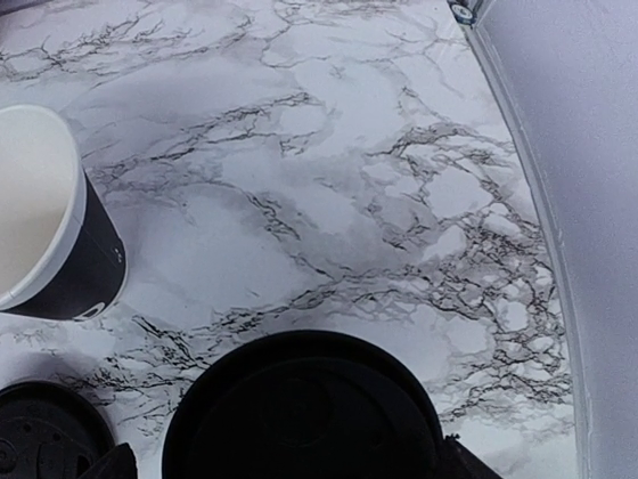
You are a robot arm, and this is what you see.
Is the cup lost if only the right half of the frame is kept?
(a) no
(b) yes
-> b
Would the centre of the photo get closer to the cup if the cup were nudged slightly rightward?
(a) yes
(b) no
-> a
Calling sorted(objects, key=lambda o: o.y) on pixel coordinates with y pointing down, which is last, the lid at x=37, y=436 or the cup?
(a) the lid
(b) the cup
-> a
Suppose the wrist-camera picture is spun 180 degrees. Of the cup or the lid, which ends up closer to the image's bottom?
(a) the lid
(b) the cup
-> b
If grasping right here misses the lid, was the gripper too far to the left or right in the camera view?
(a) right
(b) left
-> a
Would a sideways shift to the camera's right take the gripper toward or away from the lid?
(a) away from
(b) toward
-> a
